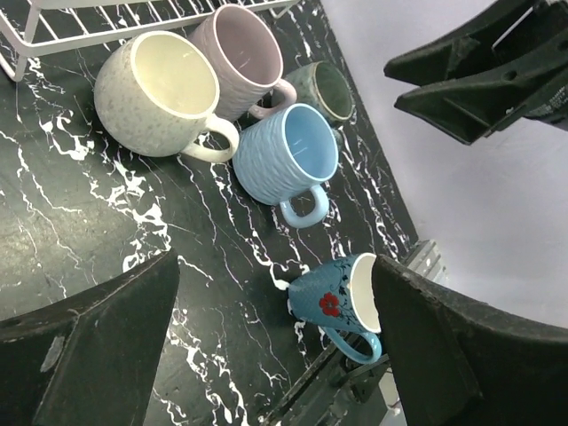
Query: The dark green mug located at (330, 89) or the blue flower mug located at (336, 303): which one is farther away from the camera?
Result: It's the dark green mug.
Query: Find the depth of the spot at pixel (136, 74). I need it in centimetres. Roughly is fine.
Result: Roughly 25 cm.
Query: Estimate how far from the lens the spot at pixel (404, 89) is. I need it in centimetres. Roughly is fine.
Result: Around 64 cm.
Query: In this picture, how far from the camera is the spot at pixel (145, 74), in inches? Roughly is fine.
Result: Depth: 12 in.
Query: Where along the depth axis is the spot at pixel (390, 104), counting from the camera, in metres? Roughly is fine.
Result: I'd estimate 0.66 m.
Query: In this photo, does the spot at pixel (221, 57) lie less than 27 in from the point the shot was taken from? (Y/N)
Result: Y
